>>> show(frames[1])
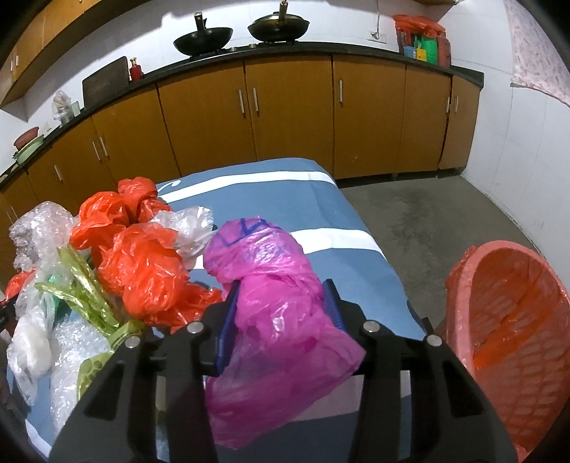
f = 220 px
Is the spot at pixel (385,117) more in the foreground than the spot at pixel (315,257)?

no

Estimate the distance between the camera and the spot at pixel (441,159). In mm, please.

around 1117 mm

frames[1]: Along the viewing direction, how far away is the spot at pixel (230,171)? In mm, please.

around 323 mm

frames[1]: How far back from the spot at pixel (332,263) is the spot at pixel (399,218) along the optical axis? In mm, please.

around 791 mm

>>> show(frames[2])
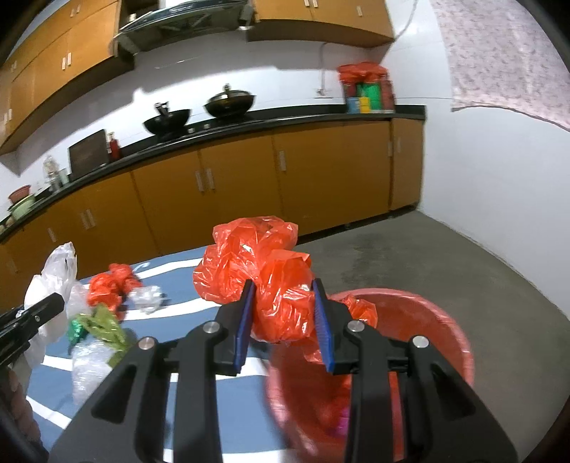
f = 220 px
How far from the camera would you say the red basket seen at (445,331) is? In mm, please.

around 235 mm

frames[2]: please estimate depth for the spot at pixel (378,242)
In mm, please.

around 1290 mm

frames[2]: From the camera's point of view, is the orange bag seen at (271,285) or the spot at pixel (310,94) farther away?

the spot at pixel (310,94)

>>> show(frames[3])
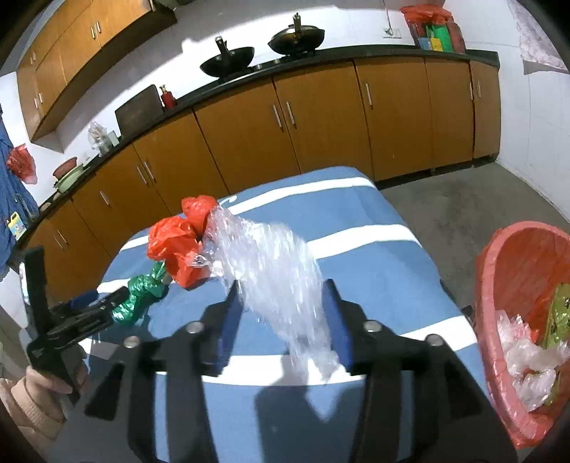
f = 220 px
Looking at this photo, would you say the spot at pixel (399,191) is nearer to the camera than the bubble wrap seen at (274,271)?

no

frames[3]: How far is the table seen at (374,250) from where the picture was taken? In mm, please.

around 209 mm

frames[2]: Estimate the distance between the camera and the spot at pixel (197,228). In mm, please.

around 1122 mm

